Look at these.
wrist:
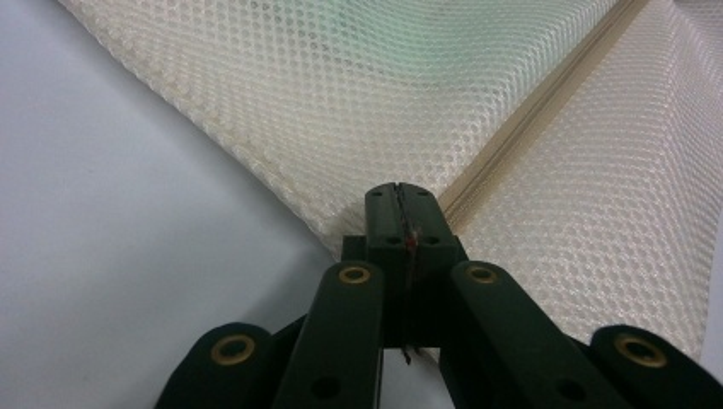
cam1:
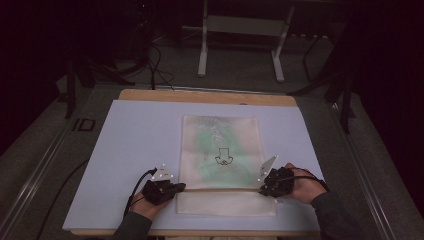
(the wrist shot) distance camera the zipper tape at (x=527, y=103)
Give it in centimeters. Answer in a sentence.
The zipper tape at (x=527, y=103) is at a depth of 14.8 cm.

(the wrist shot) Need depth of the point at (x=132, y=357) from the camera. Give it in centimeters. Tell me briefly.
The depth of the point at (x=132, y=357) is 8.8 cm.

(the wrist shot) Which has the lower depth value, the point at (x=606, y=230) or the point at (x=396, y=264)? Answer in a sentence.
Between the point at (x=606, y=230) and the point at (x=396, y=264), the one more in the foreground is the point at (x=396, y=264).

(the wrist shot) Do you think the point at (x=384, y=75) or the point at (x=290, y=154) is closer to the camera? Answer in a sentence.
Measured from the camera, the closer of the point at (x=384, y=75) and the point at (x=290, y=154) is the point at (x=290, y=154).

